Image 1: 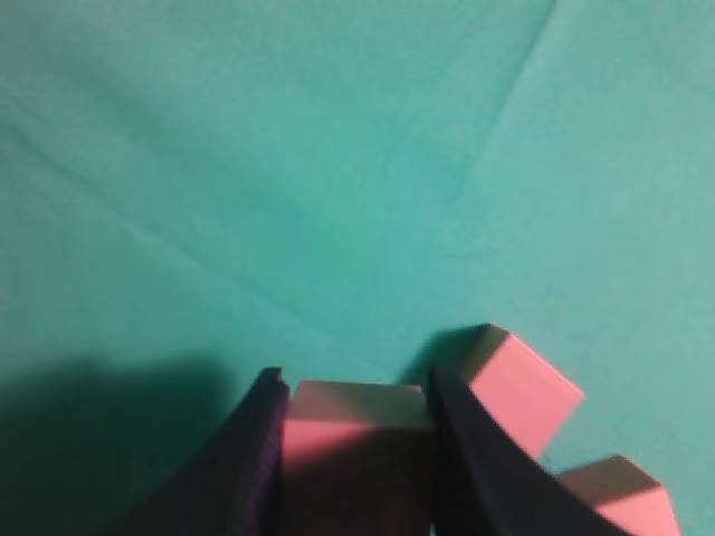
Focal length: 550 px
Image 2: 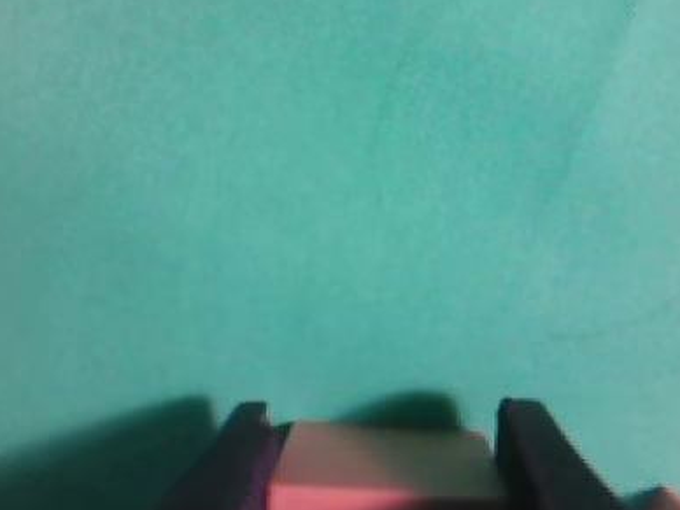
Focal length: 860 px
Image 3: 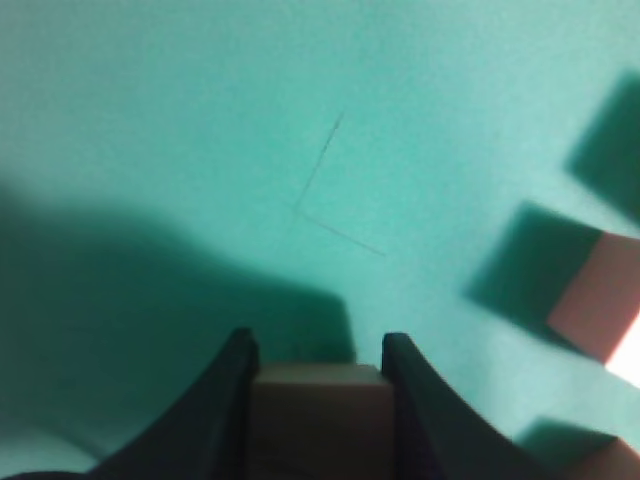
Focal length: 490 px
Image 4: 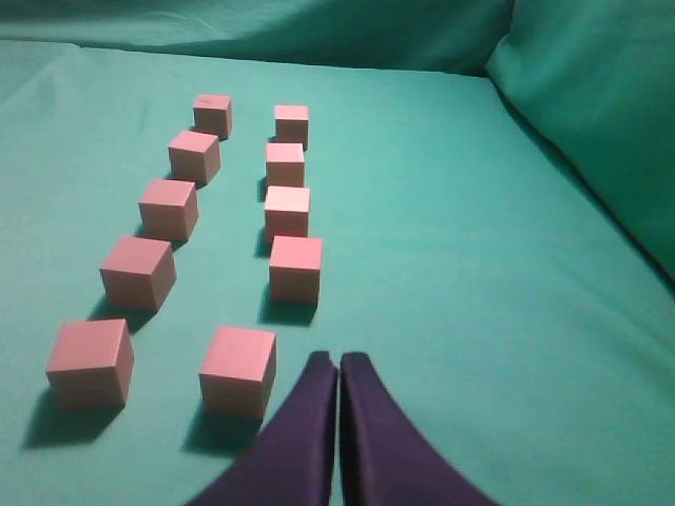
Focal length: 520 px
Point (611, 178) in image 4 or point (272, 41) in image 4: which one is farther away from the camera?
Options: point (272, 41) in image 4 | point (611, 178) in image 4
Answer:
point (272, 41) in image 4
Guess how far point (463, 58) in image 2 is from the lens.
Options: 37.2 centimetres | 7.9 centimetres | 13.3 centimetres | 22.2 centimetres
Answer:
13.3 centimetres
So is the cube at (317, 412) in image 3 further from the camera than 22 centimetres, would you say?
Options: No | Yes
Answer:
No
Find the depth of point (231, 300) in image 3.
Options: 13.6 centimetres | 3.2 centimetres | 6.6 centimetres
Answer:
13.6 centimetres
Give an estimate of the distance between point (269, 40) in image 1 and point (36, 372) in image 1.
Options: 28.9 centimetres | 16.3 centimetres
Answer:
16.3 centimetres
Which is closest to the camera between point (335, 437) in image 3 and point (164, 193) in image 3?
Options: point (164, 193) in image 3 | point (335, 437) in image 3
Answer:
point (335, 437) in image 3
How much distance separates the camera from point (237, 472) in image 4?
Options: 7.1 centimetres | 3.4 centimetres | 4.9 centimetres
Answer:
7.1 centimetres
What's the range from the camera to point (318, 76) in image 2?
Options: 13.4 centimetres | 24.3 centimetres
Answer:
13.4 centimetres
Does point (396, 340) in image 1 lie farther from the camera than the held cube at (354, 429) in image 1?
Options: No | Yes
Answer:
Yes
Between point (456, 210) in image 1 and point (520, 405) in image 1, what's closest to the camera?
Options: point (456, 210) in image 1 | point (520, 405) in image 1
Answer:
point (520, 405) in image 1
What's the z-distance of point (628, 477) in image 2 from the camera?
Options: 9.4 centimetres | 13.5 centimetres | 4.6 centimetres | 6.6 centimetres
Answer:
13.5 centimetres
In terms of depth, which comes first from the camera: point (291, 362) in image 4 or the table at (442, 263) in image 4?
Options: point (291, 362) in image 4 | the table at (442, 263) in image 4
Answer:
point (291, 362) in image 4
